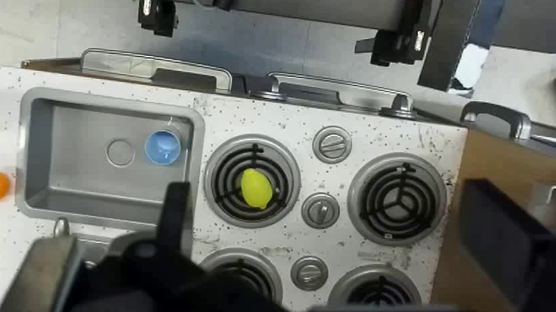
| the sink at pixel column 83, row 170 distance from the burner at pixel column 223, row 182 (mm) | 225 |
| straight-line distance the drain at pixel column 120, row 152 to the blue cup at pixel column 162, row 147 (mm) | 106 |
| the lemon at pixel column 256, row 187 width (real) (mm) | 47 |
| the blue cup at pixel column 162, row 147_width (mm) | 48 |
